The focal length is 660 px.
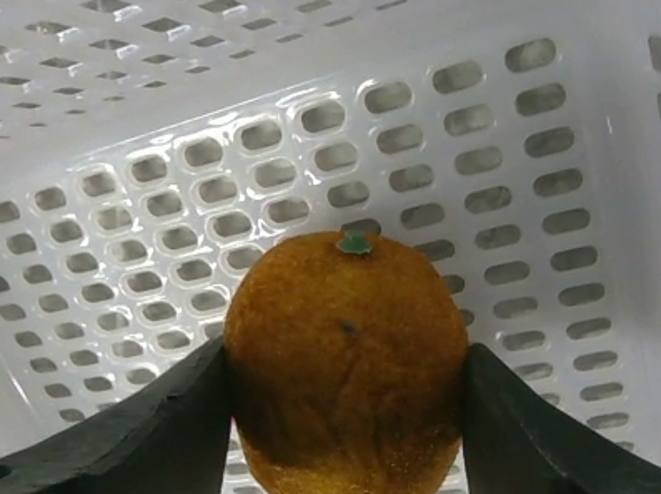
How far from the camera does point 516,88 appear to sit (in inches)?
5.34

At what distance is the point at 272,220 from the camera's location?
0.537 ft

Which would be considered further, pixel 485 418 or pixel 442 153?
pixel 442 153

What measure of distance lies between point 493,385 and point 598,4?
0.236ft

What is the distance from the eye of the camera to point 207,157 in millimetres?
161

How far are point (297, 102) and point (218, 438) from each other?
0.074m

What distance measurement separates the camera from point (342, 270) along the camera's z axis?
0.434 ft

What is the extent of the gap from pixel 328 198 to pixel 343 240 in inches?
0.87

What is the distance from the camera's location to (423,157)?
147mm

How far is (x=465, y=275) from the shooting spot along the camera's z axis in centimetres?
15.7

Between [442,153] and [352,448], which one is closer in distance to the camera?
[352,448]

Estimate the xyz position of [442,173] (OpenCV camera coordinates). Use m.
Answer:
(0.025, -0.017, 0.148)

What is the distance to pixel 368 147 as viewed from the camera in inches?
5.90

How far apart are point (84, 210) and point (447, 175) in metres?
0.095

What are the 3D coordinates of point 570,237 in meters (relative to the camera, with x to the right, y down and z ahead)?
(0.055, -0.002, 0.147)

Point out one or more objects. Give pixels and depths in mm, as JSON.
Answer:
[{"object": "yellow-orange fruit", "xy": [345, 380], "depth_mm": 123}]

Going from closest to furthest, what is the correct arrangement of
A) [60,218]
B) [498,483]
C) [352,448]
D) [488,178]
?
[498,483] < [352,448] < [488,178] < [60,218]

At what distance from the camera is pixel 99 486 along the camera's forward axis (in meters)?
0.074
